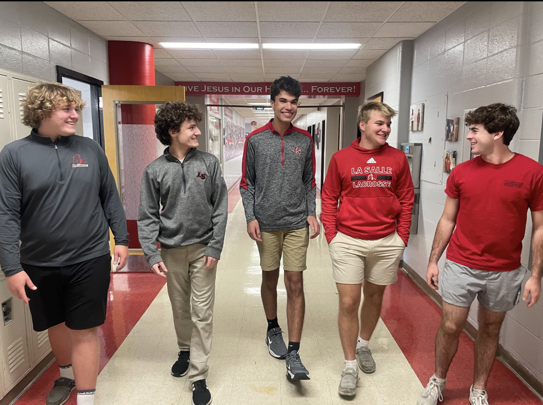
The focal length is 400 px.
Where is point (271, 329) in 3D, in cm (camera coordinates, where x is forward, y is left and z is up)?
(272, 0, -86)

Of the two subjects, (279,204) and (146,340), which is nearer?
(279,204)

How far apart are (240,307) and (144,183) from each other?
171cm

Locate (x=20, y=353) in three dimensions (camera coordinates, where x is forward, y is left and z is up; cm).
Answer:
(226, 142, -86)

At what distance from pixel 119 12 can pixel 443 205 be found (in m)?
3.41

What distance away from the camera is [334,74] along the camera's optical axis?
7.09 meters

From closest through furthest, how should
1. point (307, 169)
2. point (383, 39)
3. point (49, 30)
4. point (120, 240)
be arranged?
point (120, 240) < point (307, 169) < point (49, 30) < point (383, 39)

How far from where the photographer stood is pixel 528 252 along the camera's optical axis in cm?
238

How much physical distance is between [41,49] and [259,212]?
2.27 metres

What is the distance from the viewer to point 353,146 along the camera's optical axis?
2.29 meters

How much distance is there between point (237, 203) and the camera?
963cm

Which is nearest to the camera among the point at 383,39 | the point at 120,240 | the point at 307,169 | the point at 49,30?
the point at 120,240

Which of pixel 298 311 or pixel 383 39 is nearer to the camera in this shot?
pixel 298 311

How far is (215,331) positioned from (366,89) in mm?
4917

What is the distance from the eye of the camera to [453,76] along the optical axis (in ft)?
11.4

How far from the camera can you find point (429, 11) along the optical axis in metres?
3.56

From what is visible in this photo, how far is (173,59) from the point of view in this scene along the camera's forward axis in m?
5.85

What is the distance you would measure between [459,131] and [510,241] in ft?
5.46

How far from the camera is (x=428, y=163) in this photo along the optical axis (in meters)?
4.01

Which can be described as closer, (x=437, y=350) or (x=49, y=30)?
(x=437, y=350)

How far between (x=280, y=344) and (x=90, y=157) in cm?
164

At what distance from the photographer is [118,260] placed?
6.70 feet

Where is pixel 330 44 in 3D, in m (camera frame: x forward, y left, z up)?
(4.94, -0.72, 1.95)
